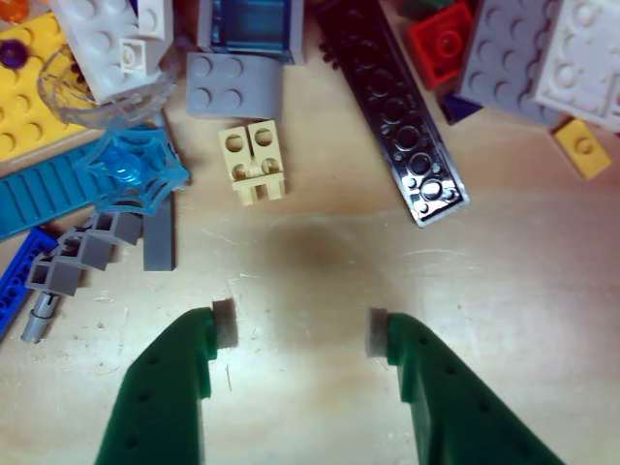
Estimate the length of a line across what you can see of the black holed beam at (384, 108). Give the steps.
True size ≈ 2.3 cm
Opposite edges: (364, 118), (419, 92)
Apparent size = √((419 − 364)² + (118 − 92)²) = 61 px
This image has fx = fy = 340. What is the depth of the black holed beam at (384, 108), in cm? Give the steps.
Distance from the camera = focal length × true size / apparent size = 340 × 2.3 / 61 = 12.8 cm
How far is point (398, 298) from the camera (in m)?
0.142
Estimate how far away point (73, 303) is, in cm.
13.9
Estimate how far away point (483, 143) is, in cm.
13.8
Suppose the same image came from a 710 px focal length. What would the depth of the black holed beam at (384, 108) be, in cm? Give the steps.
Distance from the camera = focal length × true size / apparent size = 710 × 2.3 / 61 = 26.8 cm
